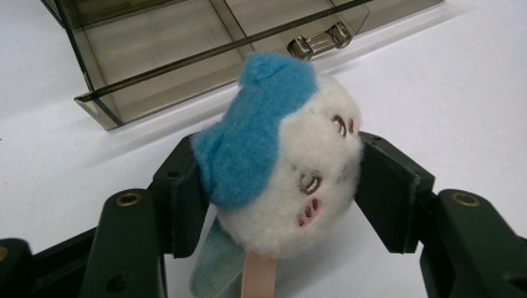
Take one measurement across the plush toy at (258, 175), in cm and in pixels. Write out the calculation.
Actual size ~ 4.9 cm
Edges: (201, 175), (357, 176)
Size in the image = sqrt((357 - 201)**2 + (176 - 175)**2) = 156 px
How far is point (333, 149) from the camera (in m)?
0.08
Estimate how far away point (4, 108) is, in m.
0.13
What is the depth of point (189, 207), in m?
0.07
